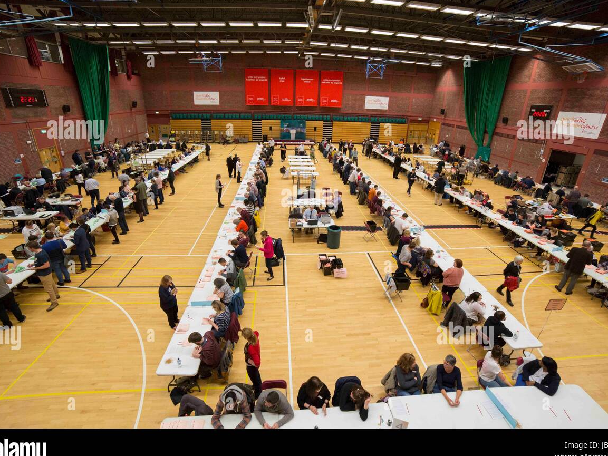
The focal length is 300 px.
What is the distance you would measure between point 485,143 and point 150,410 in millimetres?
29290

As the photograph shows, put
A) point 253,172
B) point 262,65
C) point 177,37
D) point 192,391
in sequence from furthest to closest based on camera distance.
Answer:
1. point 262,65
2. point 177,37
3. point 253,172
4. point 192,391

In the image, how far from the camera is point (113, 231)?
11599 millimetres

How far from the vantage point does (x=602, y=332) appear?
7520 mm

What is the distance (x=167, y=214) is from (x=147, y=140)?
65.9 feet

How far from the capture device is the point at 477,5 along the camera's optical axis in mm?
12337

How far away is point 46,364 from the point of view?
6.41 m

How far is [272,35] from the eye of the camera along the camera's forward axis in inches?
998

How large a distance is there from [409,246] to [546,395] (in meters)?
4.80

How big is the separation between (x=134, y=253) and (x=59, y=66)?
694 inches

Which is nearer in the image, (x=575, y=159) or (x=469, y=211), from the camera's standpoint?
(x=469, y=211)

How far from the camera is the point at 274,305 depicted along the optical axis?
8214 mm

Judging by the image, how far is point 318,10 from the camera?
47.1ft

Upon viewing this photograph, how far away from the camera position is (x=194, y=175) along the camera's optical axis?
70.0 ft

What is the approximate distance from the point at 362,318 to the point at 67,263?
30.7 ft

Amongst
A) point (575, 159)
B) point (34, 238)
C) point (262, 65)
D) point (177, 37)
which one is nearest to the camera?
point (34, 238)

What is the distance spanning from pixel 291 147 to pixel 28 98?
21280mm

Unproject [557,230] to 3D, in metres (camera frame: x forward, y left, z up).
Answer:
(12.29, -10.59, -0.11)

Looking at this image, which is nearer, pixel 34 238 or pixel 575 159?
pixel 34 238

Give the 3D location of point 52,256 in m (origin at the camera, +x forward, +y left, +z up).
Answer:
(8.33, 6.84, -0.77)

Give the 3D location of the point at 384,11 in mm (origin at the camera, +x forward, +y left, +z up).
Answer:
(15084, -4139, 11063)

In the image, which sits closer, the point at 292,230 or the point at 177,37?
the point at 292,230

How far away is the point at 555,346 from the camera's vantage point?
23.1 feet
